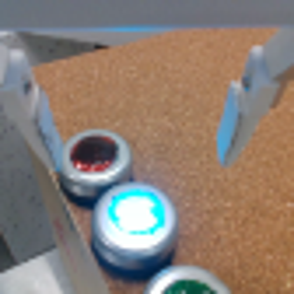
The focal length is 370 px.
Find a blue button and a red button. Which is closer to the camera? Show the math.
Blue button: at (134, 218), depth ≈ 27.9 cm
Red button: at (96, 162), depth ≈ 32.3 cm
Depths: 27.9 < 32.3
Closer: blue button
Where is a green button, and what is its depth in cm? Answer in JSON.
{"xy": [180, 281], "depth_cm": 25.3}
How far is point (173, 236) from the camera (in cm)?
28.0
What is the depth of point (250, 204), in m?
0.342
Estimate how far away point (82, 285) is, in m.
0.490
